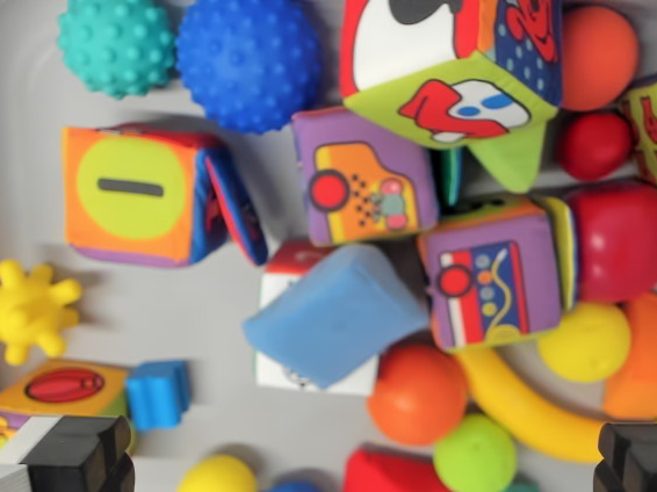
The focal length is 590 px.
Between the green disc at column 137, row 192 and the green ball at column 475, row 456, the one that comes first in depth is the green disc.
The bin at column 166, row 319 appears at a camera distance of 45.7 centimetres.
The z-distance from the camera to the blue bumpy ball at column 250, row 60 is 33.2 centimetres.
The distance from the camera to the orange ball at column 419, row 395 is 39.7 centimetres.
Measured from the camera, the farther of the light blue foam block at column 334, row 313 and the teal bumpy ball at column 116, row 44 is the teal bumpy ball.
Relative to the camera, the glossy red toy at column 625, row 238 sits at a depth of 36.6 centimetres.
